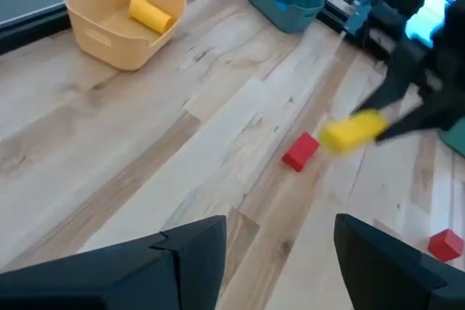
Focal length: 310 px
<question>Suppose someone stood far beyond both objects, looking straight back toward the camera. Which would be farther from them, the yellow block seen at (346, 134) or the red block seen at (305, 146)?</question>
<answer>the yellow block</answer>
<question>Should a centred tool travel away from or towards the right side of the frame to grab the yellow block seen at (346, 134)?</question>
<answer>towards</answer>
